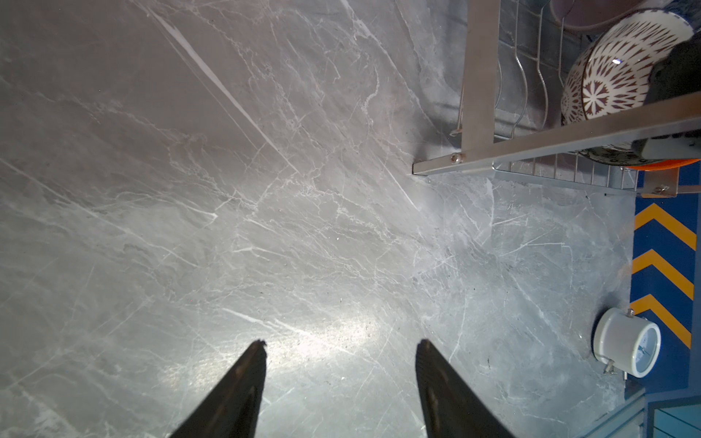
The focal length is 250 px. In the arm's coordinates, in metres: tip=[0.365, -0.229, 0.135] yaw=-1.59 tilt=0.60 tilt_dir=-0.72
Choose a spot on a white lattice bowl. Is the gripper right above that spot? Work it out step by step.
White lattice bowl: pixel (607, 78)
Going straight down, the gripper lands at: (285, 277)
Gap right in the image ≈ 0.336 m
Gap up in the image ≈ 0.185 m
Image right, in the arm's axes = (cos(yaw), sin(yaw)) = (cos(-1.59), sin(-1.59)) = (-0.019, -1.000)
Image up, in the arm's axes = (-sin(yaw), cos(yaw)) = (1.000, -0.019)
Move = gap right × image right + gap up × image up = 0.336 × (-0.019, -1.000) + 0.185 × (1.000, -0.019) = (0.179, -0.340) m
New position = tip + move = (0.365, -0.229) + (0.179, -0.340) = (0.544, -0.569) m
Distance to move = √(0.179² + (-0.340)²) = 0.384 m
Lined up (within 0.02 m)? 0.384 ≥ 0.02, so no
